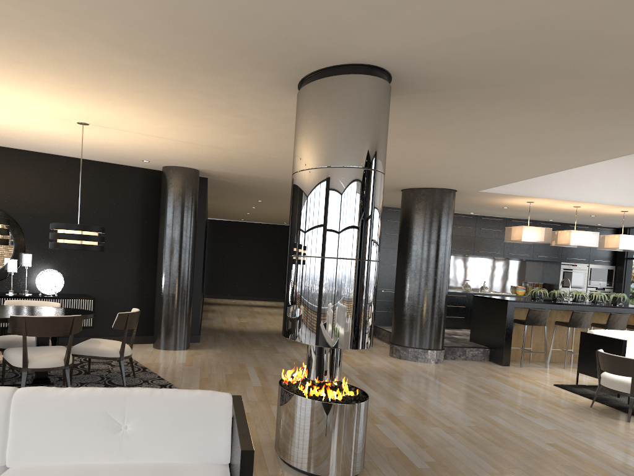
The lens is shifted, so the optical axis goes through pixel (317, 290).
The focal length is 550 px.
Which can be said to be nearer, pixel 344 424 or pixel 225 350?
pixel 344 424

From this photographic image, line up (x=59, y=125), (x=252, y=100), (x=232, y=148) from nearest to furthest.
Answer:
(x=252, y=100) < (x=59, y=125) < (x=232, y=148)

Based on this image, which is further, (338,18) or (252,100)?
(252,100)

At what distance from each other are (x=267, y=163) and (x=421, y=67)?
13.3ft

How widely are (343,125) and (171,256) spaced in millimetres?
5172

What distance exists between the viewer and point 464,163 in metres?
6.48

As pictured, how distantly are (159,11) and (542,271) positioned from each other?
39.1ft

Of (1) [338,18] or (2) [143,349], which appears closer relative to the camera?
(1) [338,18]

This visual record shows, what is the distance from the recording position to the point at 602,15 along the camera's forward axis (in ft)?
8.71

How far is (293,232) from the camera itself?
3.88 metres

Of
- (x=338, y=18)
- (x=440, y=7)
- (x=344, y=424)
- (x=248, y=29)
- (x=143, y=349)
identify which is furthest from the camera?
(x=143, y=349)

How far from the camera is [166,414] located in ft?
8.21

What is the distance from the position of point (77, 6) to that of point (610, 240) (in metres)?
9.33

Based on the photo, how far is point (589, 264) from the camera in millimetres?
12502

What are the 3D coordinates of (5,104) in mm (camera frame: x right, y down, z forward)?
(-2921, -1744, 5131)

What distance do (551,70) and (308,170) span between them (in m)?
1.65

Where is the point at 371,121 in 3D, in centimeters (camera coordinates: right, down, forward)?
(35, -109, 353)

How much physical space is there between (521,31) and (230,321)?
1016cm

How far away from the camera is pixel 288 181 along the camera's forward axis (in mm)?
8822

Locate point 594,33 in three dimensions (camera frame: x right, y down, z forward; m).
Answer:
(1.45, -1.34, 2.86)

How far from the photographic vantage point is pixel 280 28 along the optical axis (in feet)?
10.0

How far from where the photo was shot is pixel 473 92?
12.8 ft

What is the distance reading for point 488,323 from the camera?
9.31 metres
